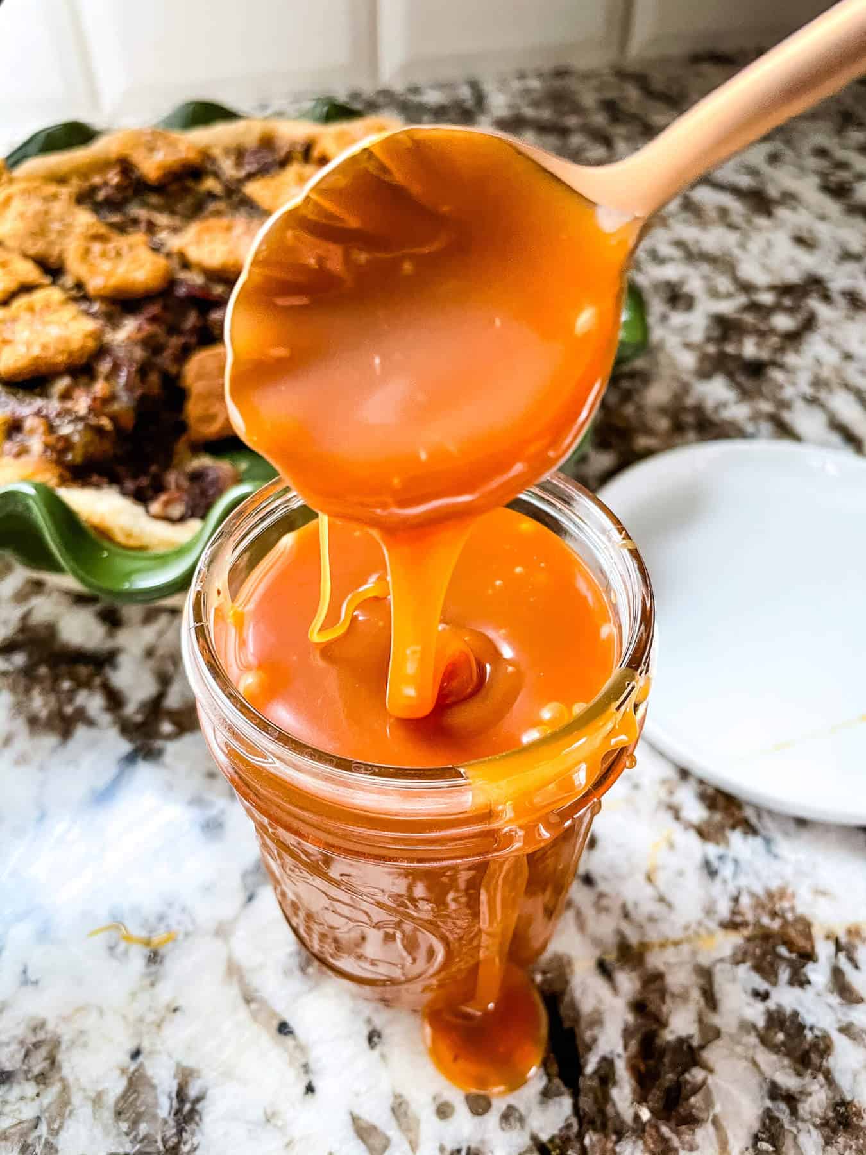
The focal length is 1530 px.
Tell me if the caramel filled jar at (441, 826) would slide into a 10 cm opening without touching the sides. Yes
